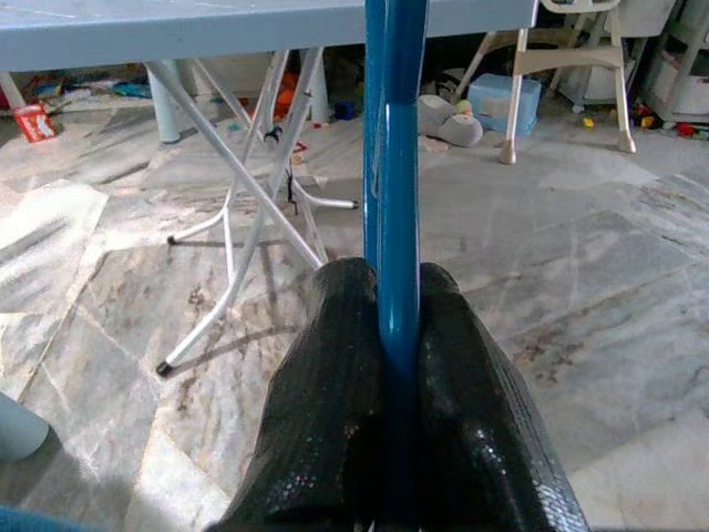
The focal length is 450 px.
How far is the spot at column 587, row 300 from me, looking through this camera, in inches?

45.3

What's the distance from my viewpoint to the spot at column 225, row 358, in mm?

1040

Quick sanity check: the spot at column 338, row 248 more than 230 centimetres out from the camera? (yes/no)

no

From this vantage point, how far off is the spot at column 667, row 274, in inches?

48.3

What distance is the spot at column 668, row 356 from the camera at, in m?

1.014

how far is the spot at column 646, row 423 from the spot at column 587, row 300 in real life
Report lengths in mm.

342

